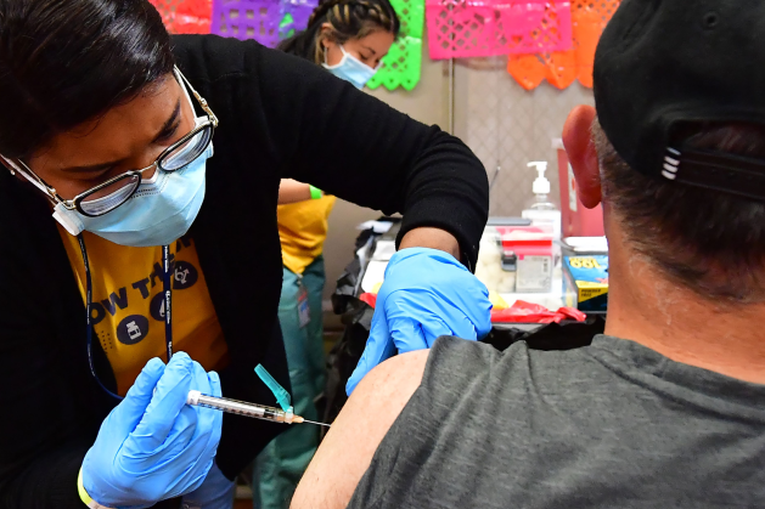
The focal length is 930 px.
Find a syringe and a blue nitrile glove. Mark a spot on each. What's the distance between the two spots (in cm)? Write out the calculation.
Syringe: at (248, 409), depth ≈ 76.1 cm
Blue nitrile glove: at (153, 440), depth ≈ 72.1 cm
Gap in the image plane ≈ 7.3 cm
Depth gap = 76.1 − 72.1 = 4.0 cm
Total distance = √(gap in the image plane² + depth gap²) = √(7.3² + 4.0²) = 8.3 cm
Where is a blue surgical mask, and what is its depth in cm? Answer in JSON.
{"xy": [148, 209], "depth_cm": 72.2}
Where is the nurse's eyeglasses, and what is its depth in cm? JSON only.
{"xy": [134, 177], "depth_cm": 69.9}
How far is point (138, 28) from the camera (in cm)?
65.5
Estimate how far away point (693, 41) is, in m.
0.456
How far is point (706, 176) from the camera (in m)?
0.467
